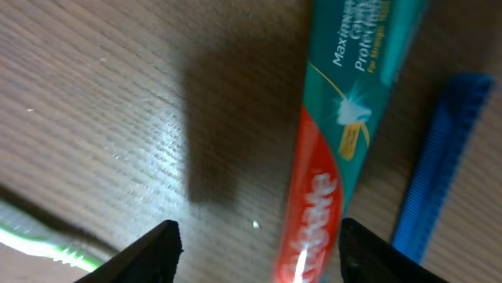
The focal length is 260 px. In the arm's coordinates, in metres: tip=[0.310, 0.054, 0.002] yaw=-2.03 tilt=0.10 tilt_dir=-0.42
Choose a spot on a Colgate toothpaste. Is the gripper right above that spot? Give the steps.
Colgate toothpaste: pixel (363, 28)
Spot straight below the gripper: (253, 208)
Gap right in the picture: about 0.030 m
Gap up in the picture: about 0.070 m
Picture right, in the arm's axes = (cos(yaw), sin(yaw)) = (cos(-2.03), sin(-2.03)) = (-0.443, -0.896)
Picture up, in the arm's axes = (-sin(yaw), cos(yaw)) = (0.896, -0.443)
Move = gap right * picture right + gap up * picture up = 0.030 * (-0.443, -0.896) + 0.070 * (0.896, -0.443) = (0.049, -0.058) m
New position = tip + move = (0.310, 0.054) + (0.049, -0.058) = (0.359, -0.004) m
Distance to move = sqrt(0.049^2 + (-0.058)^2) = 0.076 m
Lined up (within 0.02 m)? 0.076 >= 0.02, so no
